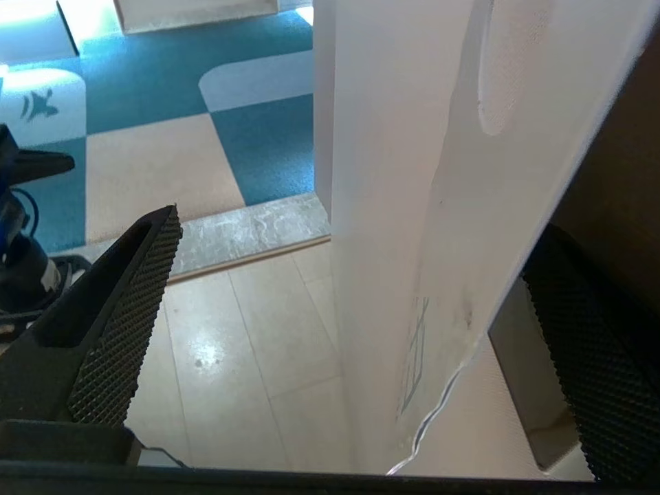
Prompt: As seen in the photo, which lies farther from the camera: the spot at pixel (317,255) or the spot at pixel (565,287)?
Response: The spot at pixel (317,255).

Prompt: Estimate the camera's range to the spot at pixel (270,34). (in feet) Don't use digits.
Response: Nine feet.

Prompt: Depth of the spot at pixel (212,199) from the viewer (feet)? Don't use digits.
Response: Five feet.

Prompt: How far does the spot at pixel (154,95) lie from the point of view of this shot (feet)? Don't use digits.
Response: Seven feet.

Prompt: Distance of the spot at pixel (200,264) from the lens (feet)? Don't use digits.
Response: Four feet.

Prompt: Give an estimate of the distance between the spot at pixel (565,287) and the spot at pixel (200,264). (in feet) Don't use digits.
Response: Four feet.

